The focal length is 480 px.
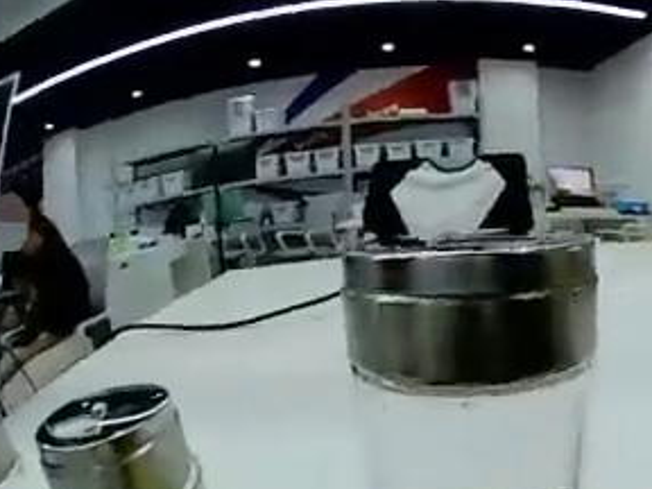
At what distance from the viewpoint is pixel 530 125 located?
4868 millimetres

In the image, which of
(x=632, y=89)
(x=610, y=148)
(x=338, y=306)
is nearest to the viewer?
(x=338, y=306)

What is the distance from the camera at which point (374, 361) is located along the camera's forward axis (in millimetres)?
85

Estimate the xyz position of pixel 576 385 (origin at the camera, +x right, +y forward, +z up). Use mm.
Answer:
(47, 78, -26)

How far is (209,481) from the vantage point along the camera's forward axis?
23.4 cm

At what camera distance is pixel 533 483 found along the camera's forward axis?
7.6 centimetres

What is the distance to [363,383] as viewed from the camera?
3.57 inches

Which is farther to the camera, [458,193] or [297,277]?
[458,193]

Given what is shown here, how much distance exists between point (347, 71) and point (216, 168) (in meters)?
2.320

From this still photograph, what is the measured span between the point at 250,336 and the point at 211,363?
0.091 m

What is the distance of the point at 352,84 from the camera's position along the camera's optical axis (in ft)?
17.683

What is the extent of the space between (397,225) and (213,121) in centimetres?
474.7

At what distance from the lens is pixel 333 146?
5.274 metres

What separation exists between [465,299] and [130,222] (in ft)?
20.398

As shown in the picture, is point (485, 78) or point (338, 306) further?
point (485, 78)

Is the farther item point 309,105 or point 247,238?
point 309,105

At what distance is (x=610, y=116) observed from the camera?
4.398 metres

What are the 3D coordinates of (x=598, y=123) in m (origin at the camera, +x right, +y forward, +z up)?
(2.941, 4.703, 1.537)

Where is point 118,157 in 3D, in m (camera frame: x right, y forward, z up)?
(-2.732, 5.700, 1.215)

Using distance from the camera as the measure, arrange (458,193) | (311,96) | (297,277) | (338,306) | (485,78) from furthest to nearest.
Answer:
(311,96), (485,78), (458,193), (297,277), (338,306)

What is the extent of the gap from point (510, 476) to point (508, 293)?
35mm

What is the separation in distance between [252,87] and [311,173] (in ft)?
4.588

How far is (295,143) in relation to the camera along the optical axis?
17.662ft
